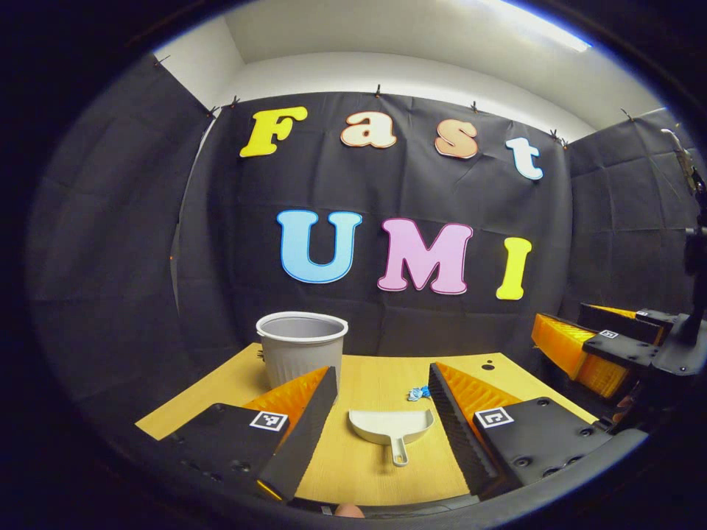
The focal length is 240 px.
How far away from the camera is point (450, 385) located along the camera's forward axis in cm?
10.0

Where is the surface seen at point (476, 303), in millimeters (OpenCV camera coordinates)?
(467, 168, 802)

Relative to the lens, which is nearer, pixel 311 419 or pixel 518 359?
pixel 311 419

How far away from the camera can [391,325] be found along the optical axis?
0.833m

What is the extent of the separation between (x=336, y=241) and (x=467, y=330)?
25.14 inches

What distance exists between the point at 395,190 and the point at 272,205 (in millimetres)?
472

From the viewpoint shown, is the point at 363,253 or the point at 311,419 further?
the point at 363,253

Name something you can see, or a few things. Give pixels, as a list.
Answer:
- worktop [361, 471]

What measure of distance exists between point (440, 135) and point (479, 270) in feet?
2.125

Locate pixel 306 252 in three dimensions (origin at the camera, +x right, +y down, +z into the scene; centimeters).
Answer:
(-17.0, -5.3, 84.3)

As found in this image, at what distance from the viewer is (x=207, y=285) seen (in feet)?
2.852

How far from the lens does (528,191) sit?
0.762 metres

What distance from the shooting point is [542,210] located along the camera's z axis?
2.463ft

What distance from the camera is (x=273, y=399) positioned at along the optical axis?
0.092 meters

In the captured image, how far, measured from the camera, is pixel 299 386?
0.360 ft

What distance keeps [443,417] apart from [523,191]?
41.42 inches

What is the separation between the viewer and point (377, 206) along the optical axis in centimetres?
82.7
